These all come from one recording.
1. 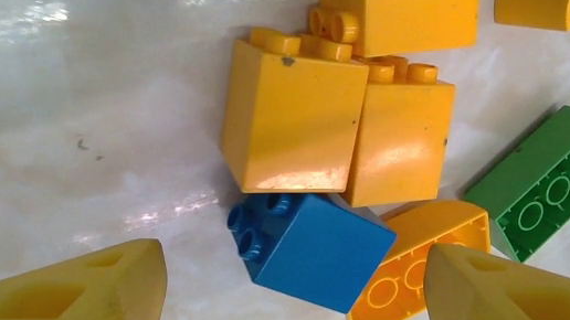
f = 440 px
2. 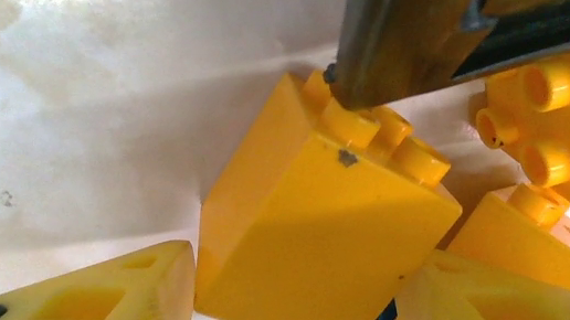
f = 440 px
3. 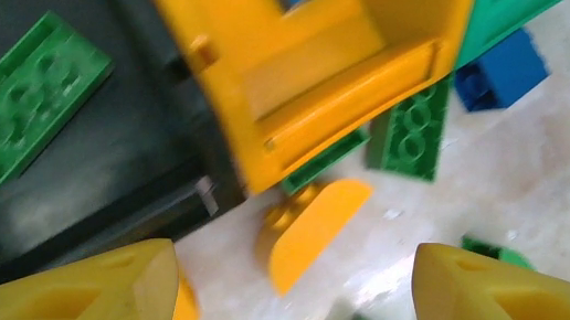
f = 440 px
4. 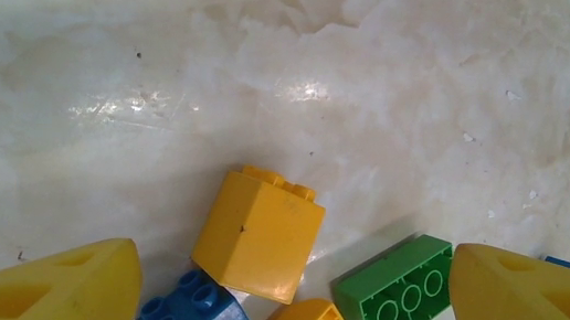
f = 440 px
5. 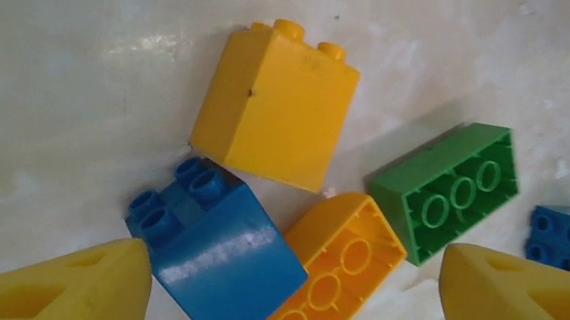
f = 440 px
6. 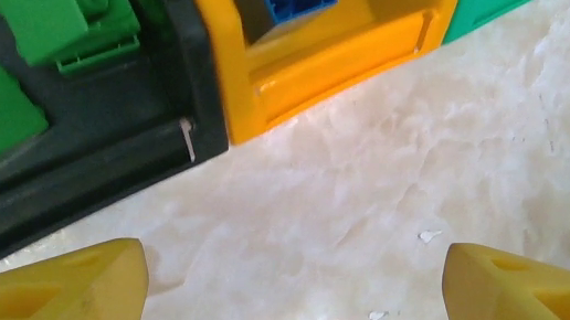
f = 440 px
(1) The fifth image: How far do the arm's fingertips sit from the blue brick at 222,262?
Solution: ~2.8 centimeters.
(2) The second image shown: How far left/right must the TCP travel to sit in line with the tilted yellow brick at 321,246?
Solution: 0.5 centimeters right.
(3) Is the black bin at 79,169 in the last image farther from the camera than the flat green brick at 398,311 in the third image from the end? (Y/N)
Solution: N.
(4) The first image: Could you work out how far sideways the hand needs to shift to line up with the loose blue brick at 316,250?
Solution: 0.6 centimeters right.
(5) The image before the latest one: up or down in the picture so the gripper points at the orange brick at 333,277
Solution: Down.
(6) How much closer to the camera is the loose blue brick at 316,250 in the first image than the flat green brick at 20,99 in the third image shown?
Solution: 4.2 centimeters.
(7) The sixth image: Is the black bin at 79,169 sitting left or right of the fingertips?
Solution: Left.
